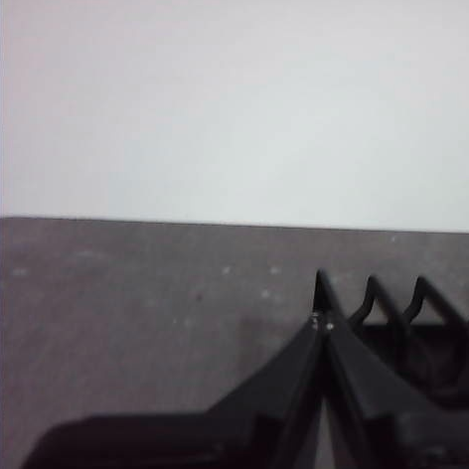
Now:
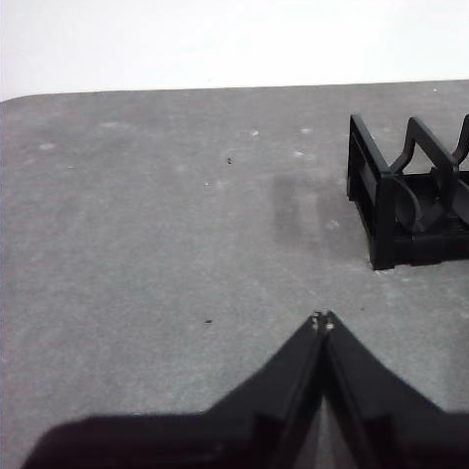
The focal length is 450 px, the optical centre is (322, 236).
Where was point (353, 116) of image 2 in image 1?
[320, 271]
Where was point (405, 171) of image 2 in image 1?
[365, 323]
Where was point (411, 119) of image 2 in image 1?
[371, 278]
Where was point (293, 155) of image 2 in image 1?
[261, 295]
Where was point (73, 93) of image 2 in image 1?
[52, 218]
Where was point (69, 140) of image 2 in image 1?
[42, 266]
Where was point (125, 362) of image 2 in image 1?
out of view
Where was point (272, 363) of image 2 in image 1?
on the gripper
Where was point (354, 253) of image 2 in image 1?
hidden
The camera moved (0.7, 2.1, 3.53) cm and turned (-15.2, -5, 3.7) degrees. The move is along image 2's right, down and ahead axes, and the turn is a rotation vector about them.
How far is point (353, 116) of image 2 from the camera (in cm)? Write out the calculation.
Match in image 1: (320, 271)
Lens distortion: small
With the camera's turn undone = (320, 271) rotated by (15.2, 5, -3.7) degrees = (358, 149)
Shift in y = 149 − 116 = 33 px
Pixels from centre = 149 − 236 = -87 px
Depth = (focal length × move down − pixels from centre × move ahead) / shift = (450 × 2.1 − (-87) × 3.53) / 33 = (945 − (-307.11)) / 33 = 1252.11 / 33 = 37.9 cm
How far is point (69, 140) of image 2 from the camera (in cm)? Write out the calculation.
Match in image 1: (42, 266)
Lens distortion: small
With the camera's turn undone = (42, 266) rotated by (15.2, 5, -3.7) degrees = (89, 163)
Shift in y = 163 − 140 = 23 px
Pixels from centre = 163 − 236 = -73 px
Depth = (focal length × move down − pixels from centre × move ahead) / shift = (450 × 2.1 − (-73) × 3.53) / 23 = (945 − (-257.69)) / 23 = 1202.69 / 23 = 52.3 cm
